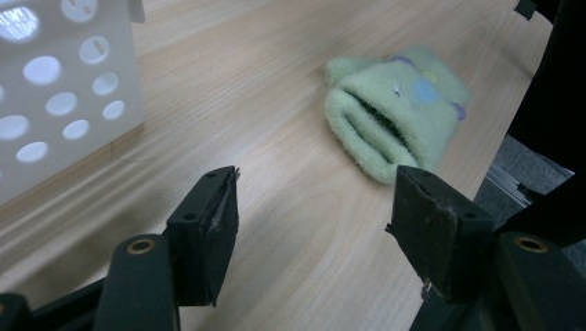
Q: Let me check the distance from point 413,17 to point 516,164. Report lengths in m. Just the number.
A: 1.107
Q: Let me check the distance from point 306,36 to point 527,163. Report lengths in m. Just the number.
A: 1.270
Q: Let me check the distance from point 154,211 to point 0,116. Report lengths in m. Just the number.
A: 0.058
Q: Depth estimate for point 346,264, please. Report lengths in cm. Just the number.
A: 13.8
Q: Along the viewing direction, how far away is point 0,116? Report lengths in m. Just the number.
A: 0.084
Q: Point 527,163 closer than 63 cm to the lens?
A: no
